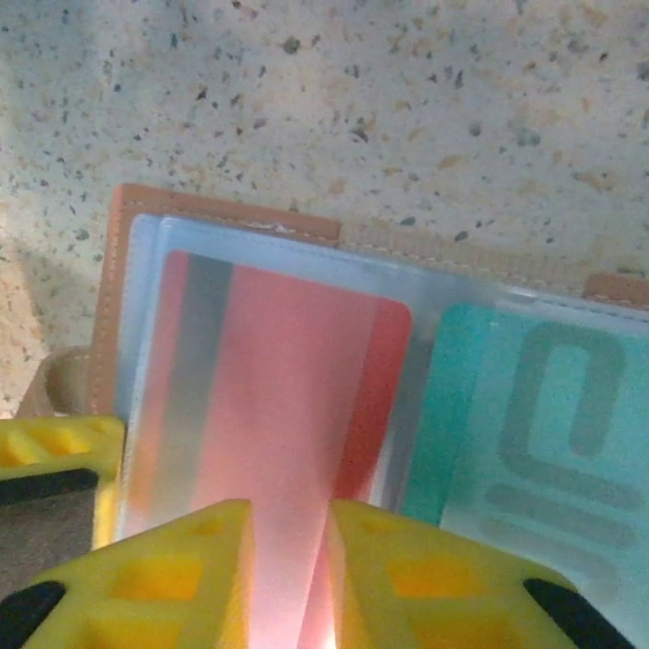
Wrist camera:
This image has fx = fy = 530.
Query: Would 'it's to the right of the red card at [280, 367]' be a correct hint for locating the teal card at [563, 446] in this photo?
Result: Yes.
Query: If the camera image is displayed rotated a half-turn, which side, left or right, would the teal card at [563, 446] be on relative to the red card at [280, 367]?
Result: Left.
